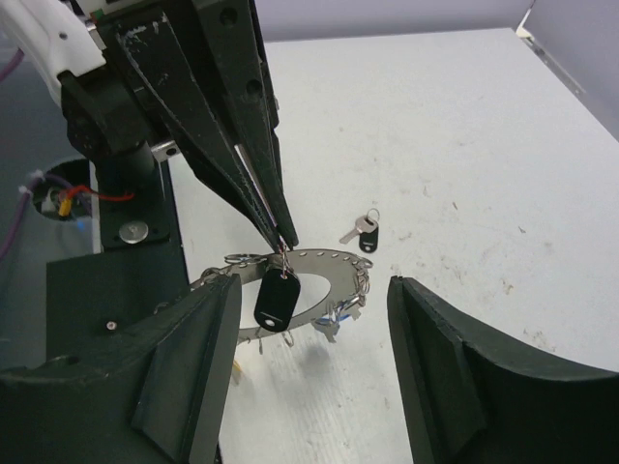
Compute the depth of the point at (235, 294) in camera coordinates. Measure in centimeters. Relative to the camera, the point at (235, 294) sits at a depth of 14.4 centimeters.
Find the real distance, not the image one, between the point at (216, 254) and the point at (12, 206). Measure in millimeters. The Euclidean distance from the point at (216, 254) to the point at (12, 206) measures 234 millimeters.
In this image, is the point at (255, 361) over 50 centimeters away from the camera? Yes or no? No.
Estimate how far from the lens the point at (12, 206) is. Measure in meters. From the viewpoint of this photo, the point at (12, 206) is 0.473 meters away.
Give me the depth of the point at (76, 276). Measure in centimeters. In camera coordinates, the point at (76, 276) has a depth of 43.0 centimeters.
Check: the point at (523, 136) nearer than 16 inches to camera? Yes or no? No.
